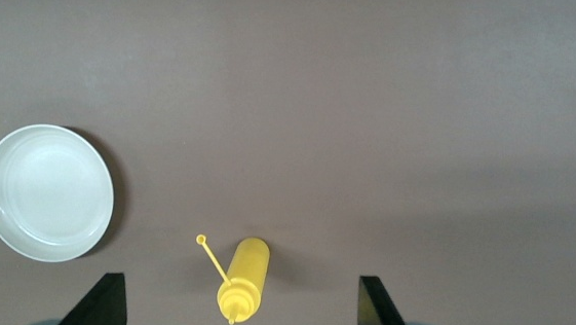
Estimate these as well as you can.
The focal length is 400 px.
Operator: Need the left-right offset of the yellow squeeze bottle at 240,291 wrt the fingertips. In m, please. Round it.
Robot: Left: 0.02 m
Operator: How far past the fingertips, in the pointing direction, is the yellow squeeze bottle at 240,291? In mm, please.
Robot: 240 mm
